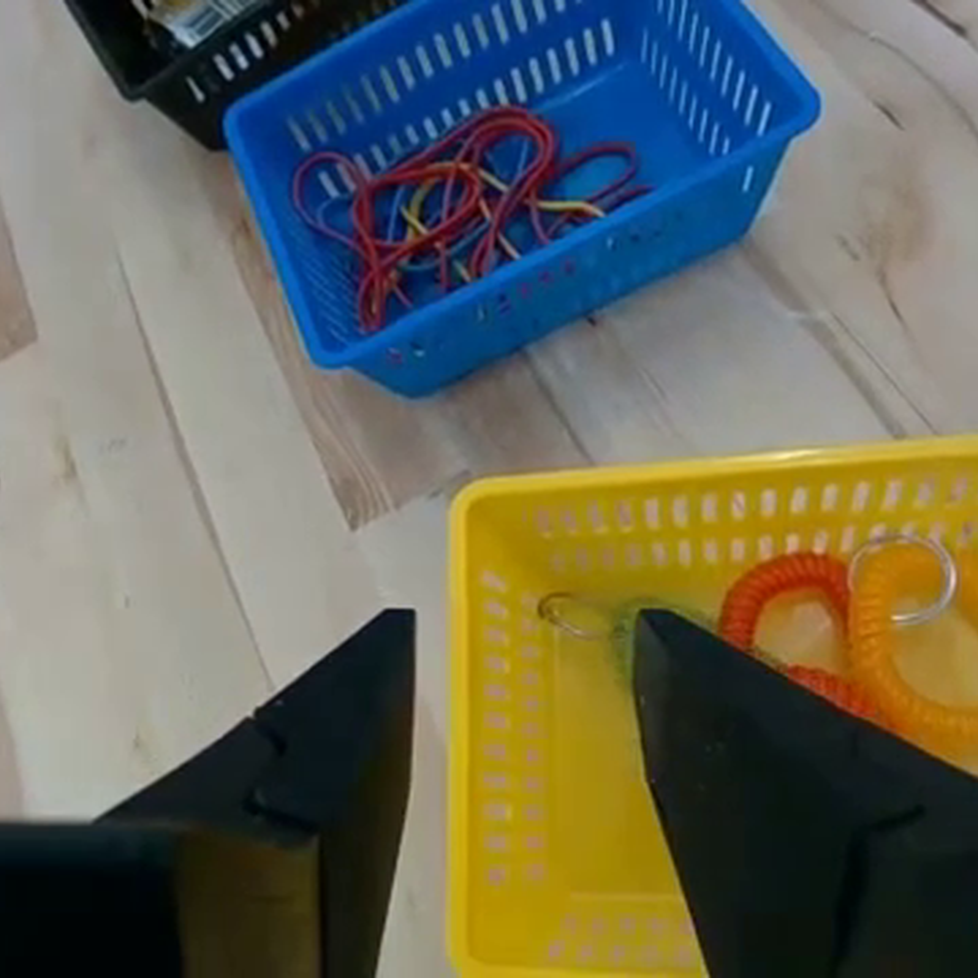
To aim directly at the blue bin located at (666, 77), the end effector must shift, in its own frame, up.
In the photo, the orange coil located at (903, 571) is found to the right of the gripper.
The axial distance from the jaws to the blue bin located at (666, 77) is 23.7 centimetres.
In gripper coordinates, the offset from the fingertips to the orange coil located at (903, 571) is 11.0 centimetres to the right, 4.4 centimetres down and 11.2 centimetres forward.
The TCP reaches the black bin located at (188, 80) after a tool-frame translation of 10.5 centimetres to the left, 8.5 centimetres up and 26.1 centimetres forward.
